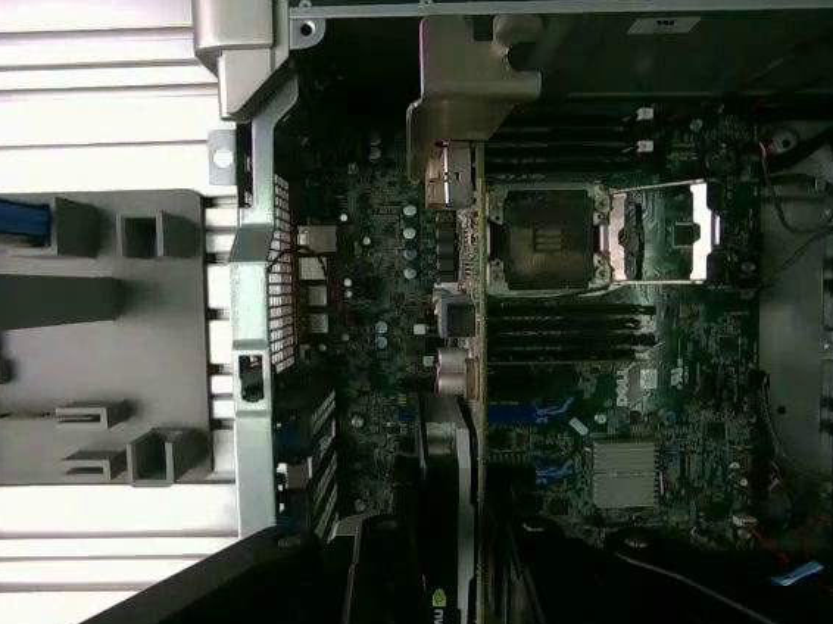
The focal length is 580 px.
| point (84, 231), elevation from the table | 1.7 cm |
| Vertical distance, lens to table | 40.6 cm |
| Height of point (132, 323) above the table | 0.0 cm |
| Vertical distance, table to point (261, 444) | 16.5 cm |
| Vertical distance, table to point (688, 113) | 1.5 cm |
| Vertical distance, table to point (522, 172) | 1.7 cm |
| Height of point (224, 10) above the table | 16.6 cm |
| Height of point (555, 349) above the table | 1.7 cm |
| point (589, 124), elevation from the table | 1.8 cm |
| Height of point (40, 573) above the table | 0.0 cm |
